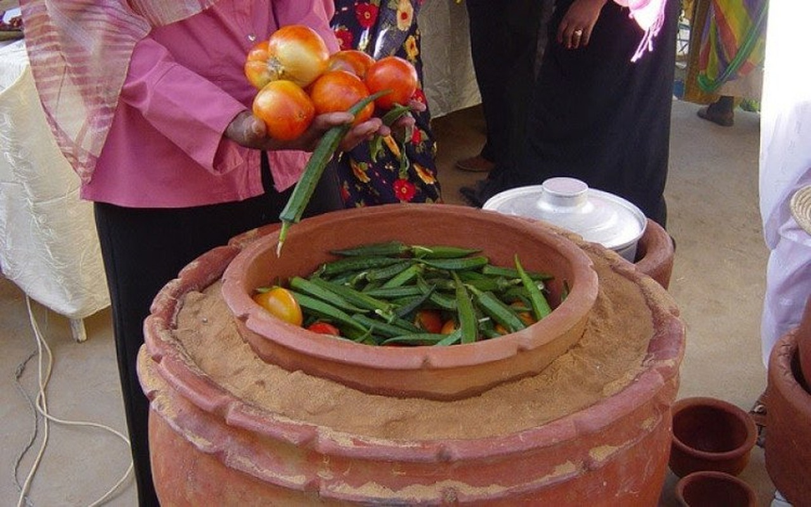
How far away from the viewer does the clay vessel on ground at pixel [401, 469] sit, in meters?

1.29 m

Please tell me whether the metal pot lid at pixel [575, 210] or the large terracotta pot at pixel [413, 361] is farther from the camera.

the metal pot lid

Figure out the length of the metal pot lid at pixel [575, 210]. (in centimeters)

25 cm

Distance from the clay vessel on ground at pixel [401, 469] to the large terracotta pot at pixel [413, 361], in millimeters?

120 mm

